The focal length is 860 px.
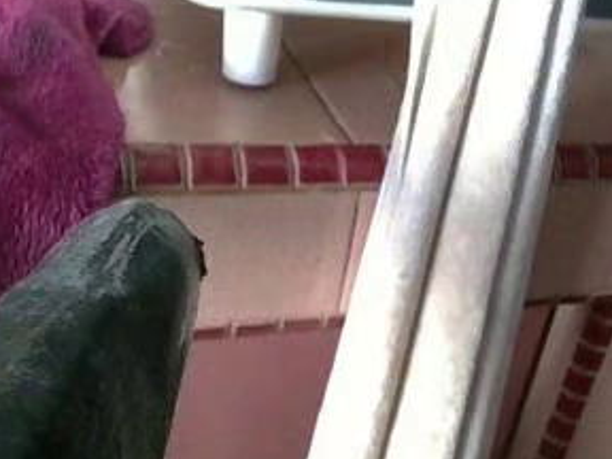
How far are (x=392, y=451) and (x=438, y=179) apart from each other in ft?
0.46

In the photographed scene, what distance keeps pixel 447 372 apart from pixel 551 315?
0.14 metres

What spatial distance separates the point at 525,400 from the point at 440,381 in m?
0.18

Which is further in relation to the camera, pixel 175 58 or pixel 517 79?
pixel 175 58

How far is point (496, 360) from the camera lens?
0.35 m

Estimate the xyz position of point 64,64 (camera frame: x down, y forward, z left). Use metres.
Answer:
(-0.058, 0.311, 0.084)

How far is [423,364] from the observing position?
13.57 inches

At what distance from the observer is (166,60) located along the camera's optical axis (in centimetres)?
38.1

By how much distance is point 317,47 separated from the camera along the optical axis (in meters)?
0.41

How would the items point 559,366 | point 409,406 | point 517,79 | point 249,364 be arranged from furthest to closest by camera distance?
point 559,366 → point 249,364 → point 409,406 → point 517,79

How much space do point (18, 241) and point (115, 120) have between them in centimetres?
5.5

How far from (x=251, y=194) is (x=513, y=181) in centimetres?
9.5

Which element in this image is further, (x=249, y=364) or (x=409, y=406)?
(x=249, y=364)

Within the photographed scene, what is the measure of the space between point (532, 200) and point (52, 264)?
247 mm

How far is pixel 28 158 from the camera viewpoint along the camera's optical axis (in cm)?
28.5

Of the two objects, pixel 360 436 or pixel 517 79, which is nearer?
pixel 517 79

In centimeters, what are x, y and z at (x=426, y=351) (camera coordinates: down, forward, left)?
(4.9, 34.1, -4.8)

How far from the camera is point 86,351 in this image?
0.07 meters

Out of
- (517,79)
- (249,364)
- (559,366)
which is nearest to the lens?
(517,79)

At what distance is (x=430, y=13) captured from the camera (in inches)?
10.99

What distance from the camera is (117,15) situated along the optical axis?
1.231 feet

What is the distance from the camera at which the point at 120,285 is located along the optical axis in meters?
0.08

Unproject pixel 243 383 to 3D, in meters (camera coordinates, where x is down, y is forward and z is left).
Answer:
(0.074, 0.419, 0.030)
